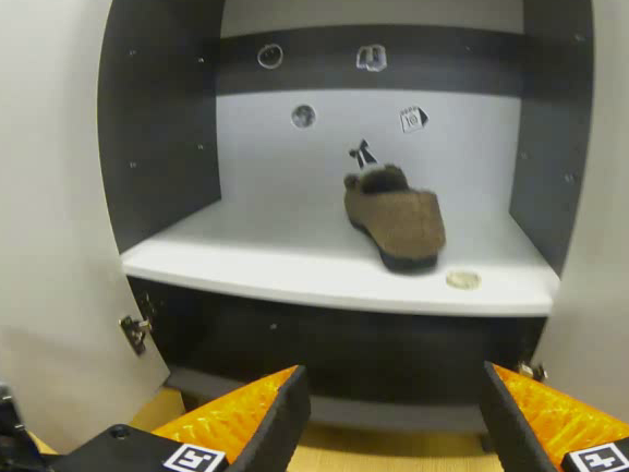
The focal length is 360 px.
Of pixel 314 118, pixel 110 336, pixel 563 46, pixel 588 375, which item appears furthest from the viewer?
pixel 314 118

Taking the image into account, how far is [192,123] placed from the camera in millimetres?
503

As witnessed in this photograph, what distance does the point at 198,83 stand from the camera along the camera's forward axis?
0.492 meters

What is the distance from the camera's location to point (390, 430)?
32.8cm

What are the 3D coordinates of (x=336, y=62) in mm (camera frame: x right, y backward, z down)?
(20, -478, -301)

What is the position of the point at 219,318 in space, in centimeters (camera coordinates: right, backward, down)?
(-16.2, -55.0, 15.2)

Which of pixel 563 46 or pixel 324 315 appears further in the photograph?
pixel 324 315

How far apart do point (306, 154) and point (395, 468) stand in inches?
21.57

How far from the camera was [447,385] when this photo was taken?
0.379 m

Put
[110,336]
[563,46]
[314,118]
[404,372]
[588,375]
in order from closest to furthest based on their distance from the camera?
[588,375]
[563,46]
[110,336]
[404,372]
[314,118]

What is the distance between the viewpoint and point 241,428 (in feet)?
0.316

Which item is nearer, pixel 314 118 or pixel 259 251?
pixel 259 251

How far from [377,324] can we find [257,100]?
0.452 metres

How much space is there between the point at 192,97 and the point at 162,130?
3.63 inches

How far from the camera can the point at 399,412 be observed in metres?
0.349

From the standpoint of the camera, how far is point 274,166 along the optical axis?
57.5 cm

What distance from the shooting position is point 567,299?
22.7cm

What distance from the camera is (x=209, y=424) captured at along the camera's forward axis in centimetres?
9.8

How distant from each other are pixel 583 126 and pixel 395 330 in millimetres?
407

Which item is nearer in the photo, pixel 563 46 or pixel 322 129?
pixel 563 46

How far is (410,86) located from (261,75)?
0.801ft

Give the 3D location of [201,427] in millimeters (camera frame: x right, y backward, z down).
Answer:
(-42, -95, 70)

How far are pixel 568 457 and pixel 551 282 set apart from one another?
0.279m
